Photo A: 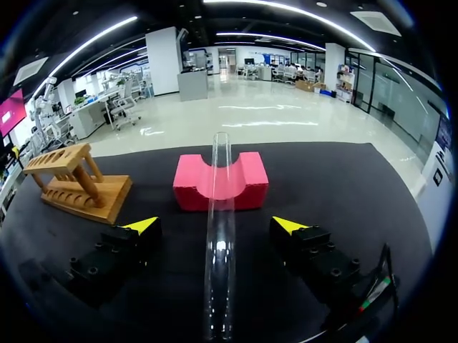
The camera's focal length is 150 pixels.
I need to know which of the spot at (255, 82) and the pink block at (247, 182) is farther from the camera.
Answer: the spot at (255, 82)
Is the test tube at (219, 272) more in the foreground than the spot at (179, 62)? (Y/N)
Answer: Y
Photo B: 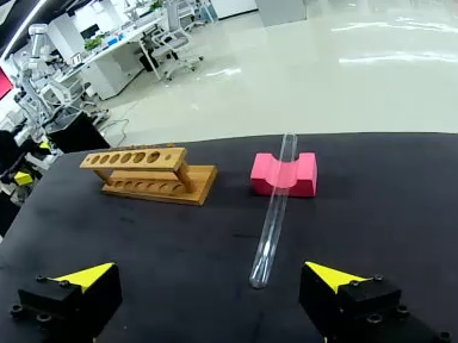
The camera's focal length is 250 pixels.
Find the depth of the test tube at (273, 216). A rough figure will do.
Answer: 31 centimeters
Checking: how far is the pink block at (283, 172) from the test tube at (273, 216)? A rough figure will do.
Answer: 6 centimeters
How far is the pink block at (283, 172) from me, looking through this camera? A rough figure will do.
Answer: 32 centimeters
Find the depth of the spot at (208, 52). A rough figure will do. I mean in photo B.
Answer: 336 centimeters
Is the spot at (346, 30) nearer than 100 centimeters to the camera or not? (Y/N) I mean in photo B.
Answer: N
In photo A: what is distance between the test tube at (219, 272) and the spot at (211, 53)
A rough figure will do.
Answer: 674 centimeters
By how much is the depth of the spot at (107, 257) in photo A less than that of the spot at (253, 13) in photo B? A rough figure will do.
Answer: 428 centimeters
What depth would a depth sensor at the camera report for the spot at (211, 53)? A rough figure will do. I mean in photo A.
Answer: 490 centimeters
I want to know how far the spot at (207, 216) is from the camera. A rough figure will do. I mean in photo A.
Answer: 14 centimeters
